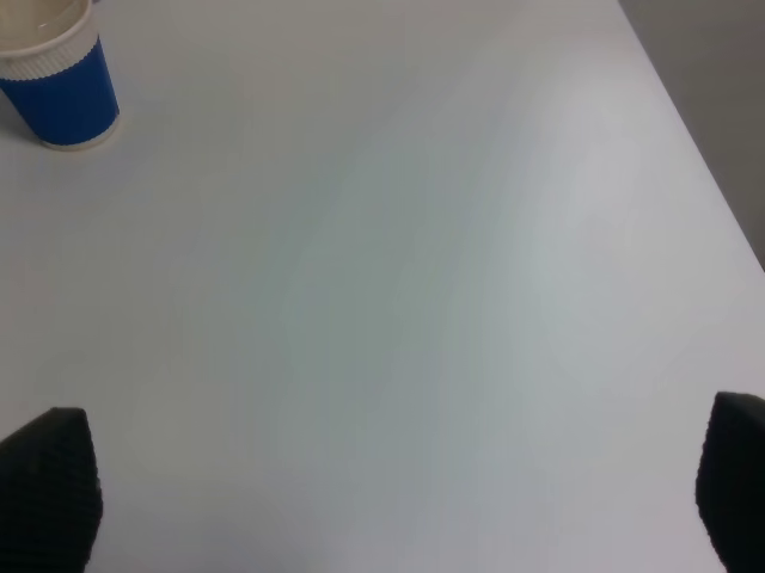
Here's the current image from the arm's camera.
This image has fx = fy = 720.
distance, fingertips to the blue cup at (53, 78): 15.5 inches
